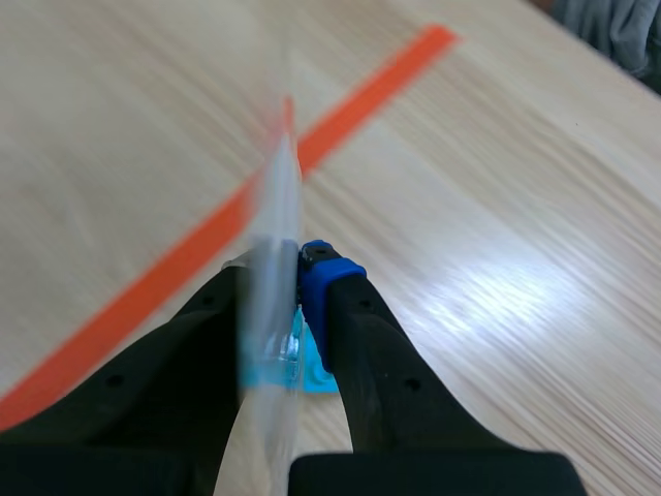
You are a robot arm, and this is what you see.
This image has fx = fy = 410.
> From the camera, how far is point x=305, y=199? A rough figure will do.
23 centimeters.
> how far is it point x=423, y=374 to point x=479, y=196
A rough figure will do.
19 centimeters.
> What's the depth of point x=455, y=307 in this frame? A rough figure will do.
22 centimeters.
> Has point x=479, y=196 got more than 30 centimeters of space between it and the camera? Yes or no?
No.
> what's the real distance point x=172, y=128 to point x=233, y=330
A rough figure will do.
18 centimeters.
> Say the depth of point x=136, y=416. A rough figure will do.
6 centimeters.
